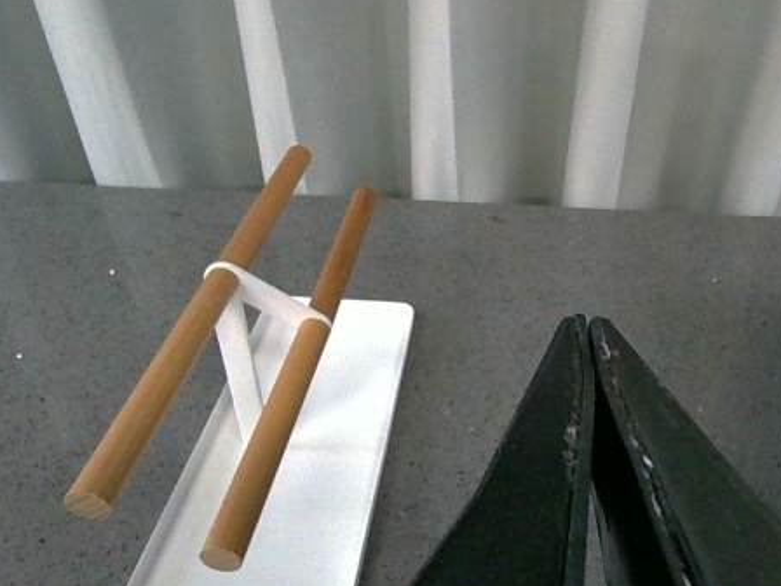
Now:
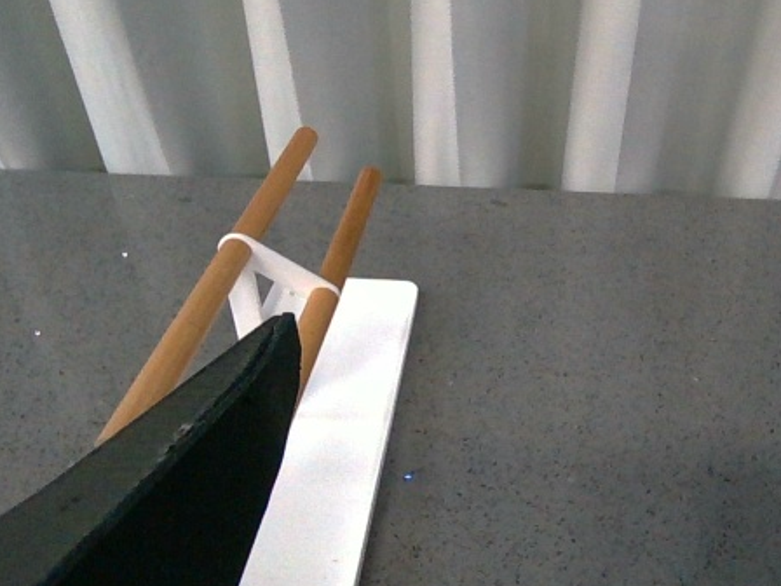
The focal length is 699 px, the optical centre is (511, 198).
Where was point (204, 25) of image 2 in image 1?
[197, 35]
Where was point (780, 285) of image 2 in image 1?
out of view
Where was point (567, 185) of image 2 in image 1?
[568, 201]
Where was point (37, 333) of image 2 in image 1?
[18, 356]
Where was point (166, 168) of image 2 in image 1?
[156, 180]
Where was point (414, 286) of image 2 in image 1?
[409, 308]
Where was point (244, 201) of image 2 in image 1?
[237, 217]
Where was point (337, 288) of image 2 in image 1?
[328, 318]
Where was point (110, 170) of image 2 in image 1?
[99, 182]
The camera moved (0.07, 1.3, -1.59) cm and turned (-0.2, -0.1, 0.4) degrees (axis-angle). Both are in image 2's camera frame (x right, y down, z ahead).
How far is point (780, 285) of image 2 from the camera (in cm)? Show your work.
In image 1: out of view, so can't triangulate
Estimated depth ≈ 56.7 cm
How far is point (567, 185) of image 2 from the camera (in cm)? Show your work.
In image 1: (568, 201)
Lens distortion: small
Corrected for the turn = (568, 201) rotated by (0.2, 0.1, -0.4) degrees = (569, 198)
Shift in y = 198 − 185 = 13 px
Pixels from centre = 198 − 198 = 0 px
Depth = (focal length × move down − pixels from centre × move ahead) ÷ shift = (699 × 1.3 − 0 × (-1.59)) ÷ 13 = (908.7 − 0) ÷ 13 = 908.7 ÷ 13 = 69.9 cm
